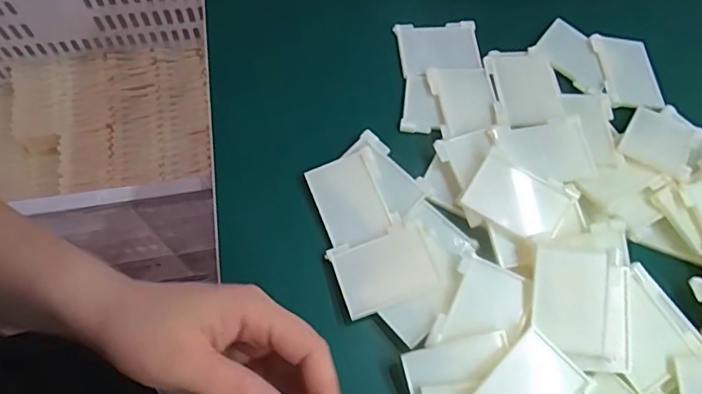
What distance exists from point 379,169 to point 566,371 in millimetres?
174

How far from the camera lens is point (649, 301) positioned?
0.320m

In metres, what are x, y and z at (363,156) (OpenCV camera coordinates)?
(0.009, -0.029, 0.369)

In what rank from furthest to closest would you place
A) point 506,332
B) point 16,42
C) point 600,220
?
point 16,42
point 600,220
point 506,332

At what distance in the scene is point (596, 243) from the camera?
330mm

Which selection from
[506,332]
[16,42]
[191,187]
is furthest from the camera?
[16,42]

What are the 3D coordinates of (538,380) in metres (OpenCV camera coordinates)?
(0.108, 0.106, 0.300)

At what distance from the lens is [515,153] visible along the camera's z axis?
360 mm

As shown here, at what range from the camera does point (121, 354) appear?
24.0cm

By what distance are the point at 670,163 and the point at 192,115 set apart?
24.03 inches

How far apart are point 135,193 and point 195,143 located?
25.3 cm

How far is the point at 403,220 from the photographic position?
348 mm

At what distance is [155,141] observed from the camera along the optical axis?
0.748 m

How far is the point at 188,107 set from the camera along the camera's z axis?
0.769 meters

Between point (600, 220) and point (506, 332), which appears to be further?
point (600, 220)

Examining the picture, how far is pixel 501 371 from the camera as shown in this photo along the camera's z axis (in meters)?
0.300

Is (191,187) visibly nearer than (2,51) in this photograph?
Yes

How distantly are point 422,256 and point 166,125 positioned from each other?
546 millimetres

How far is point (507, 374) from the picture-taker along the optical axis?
0.299 metres

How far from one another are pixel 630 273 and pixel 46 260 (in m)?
0.337

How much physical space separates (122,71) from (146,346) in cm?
64.6

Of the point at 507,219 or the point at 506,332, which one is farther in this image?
the point at 507,219

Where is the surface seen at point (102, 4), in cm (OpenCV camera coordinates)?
(-33.9, -26.3, 70.9)
